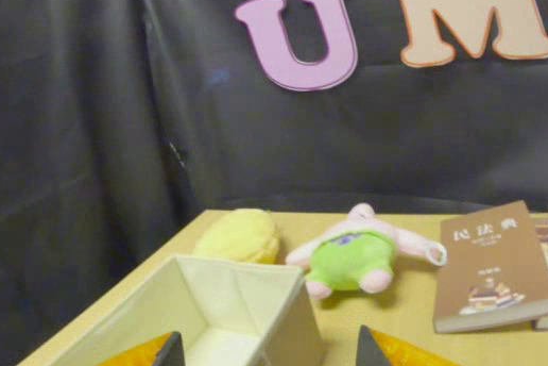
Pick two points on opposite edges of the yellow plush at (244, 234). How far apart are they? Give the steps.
True span ≈ 14.7 cm
Opposite edges: (204, 231), (280, 238)
Span in the image = √((280 − 204)² + (238 − 231)²) = 76 px
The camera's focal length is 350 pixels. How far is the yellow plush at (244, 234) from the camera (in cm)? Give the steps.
Depth = focal length × true span ÷ span in the image = 350 × 14.7 ÷ 76 = 67.7 cm
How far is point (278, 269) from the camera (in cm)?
36.0
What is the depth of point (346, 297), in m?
0.518
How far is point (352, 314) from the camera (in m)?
0.481
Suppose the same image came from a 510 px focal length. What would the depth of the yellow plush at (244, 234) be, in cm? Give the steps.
Depth = focal length × true span ÷ span in the image = 510 × 14.7 ÷ 76 = 98.6 cm
